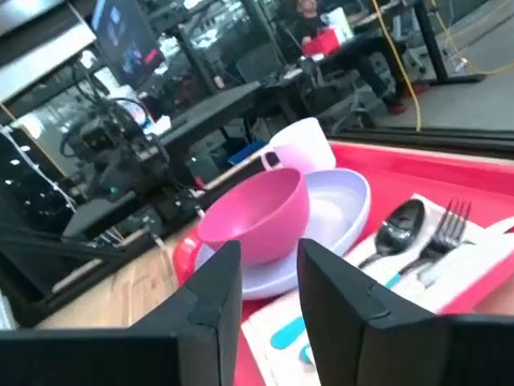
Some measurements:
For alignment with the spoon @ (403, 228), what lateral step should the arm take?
right: 15.6cm
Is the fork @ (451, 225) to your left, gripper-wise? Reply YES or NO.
NO
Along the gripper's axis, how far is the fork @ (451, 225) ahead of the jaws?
approximately 19.3cm
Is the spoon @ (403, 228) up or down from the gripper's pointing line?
down
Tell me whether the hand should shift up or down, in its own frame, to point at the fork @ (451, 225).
down
